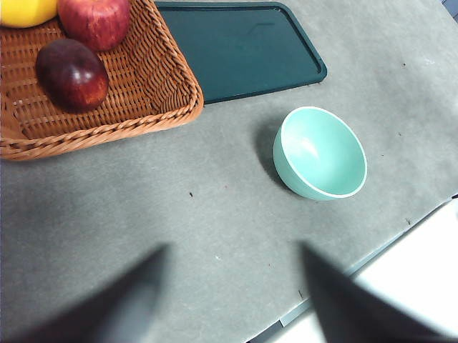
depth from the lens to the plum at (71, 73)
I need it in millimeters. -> 281 mm
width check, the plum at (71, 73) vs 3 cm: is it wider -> Yes
